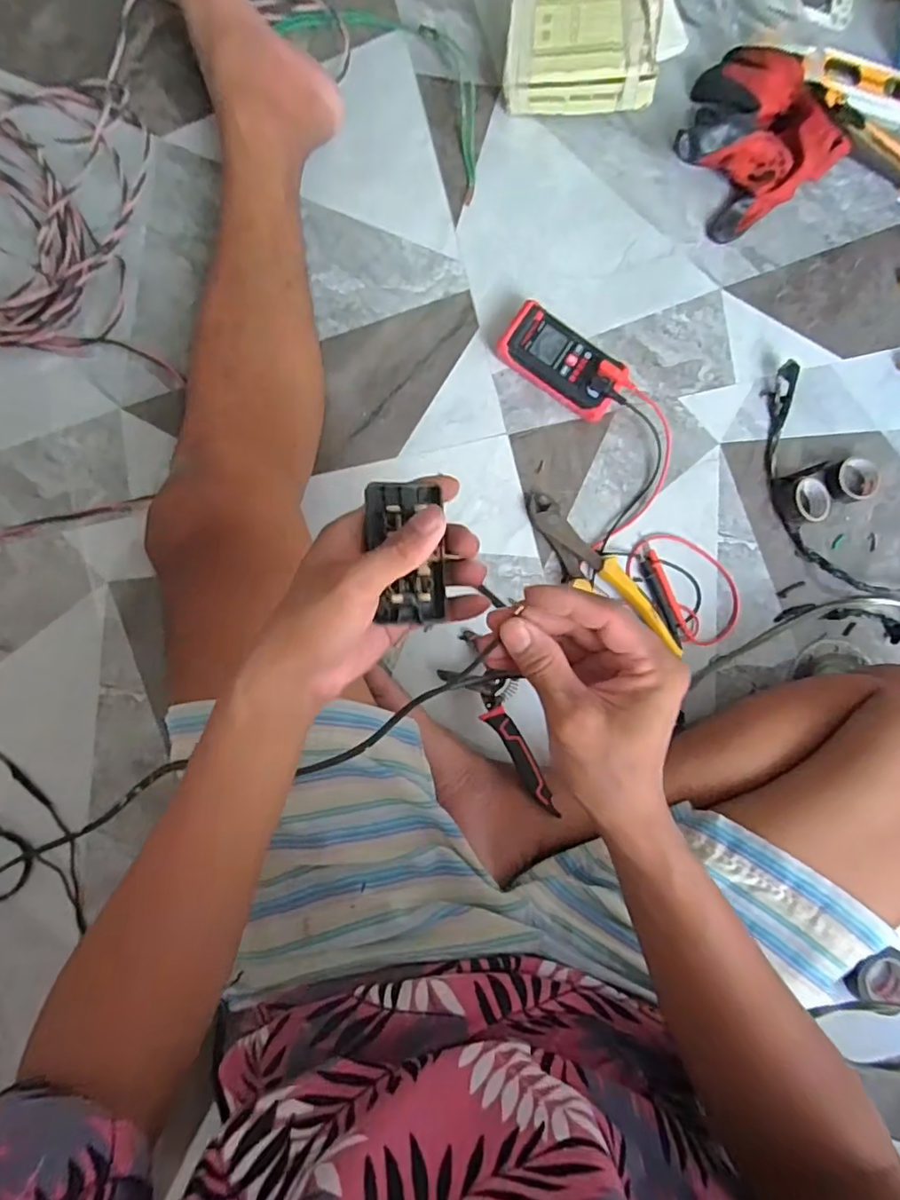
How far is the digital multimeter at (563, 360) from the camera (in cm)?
54.5
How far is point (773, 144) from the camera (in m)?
0.53
